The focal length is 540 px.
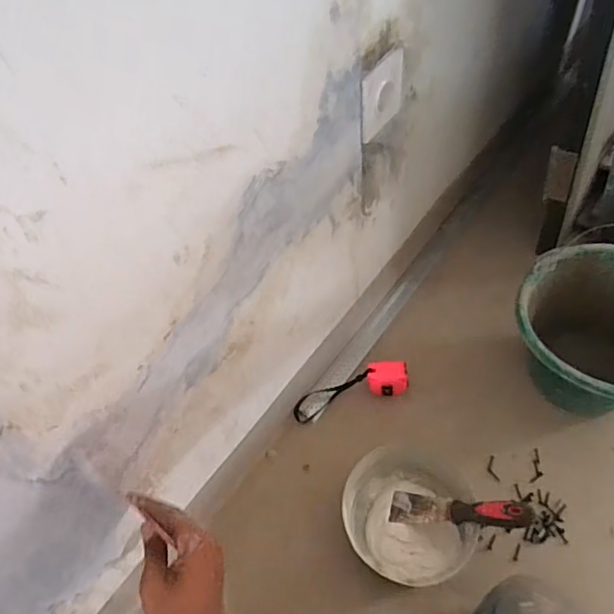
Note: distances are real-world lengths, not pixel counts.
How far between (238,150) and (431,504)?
0.56m

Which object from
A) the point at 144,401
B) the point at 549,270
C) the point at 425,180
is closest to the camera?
the point at 144,401

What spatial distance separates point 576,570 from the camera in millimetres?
765

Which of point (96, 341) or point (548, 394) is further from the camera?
point (548, 394)

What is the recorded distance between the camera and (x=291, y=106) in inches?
21.23

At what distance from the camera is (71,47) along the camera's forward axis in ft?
1.09

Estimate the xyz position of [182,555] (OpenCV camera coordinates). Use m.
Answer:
(-0.109, 0.218, 0.476)

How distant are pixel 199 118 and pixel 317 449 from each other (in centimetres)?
61.2

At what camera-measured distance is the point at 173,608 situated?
17.73 inches

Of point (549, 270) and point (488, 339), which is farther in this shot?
point (488, 339)

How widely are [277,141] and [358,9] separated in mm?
167

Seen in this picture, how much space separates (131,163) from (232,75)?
118 millimetres

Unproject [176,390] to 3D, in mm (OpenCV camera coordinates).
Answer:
(-145, 93, 599)

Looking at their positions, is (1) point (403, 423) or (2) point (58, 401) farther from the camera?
(1) point (403, 423)

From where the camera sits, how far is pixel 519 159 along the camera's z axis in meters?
1.22

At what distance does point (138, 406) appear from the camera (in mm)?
554

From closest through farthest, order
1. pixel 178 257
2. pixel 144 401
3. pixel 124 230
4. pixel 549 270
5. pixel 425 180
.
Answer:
pixel 124 230
pixel 178 257
pixel 144 401
pixel 549 270
pixel 425 180

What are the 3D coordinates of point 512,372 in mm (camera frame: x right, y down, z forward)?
(368, 118, 967)

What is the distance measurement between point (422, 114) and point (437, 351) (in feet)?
1.40

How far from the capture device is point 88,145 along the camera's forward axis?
0.37 meters

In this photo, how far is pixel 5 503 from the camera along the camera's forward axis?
1.509ft

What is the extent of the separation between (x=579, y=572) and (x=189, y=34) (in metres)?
0.83

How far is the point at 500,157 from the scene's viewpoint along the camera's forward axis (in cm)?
123.6
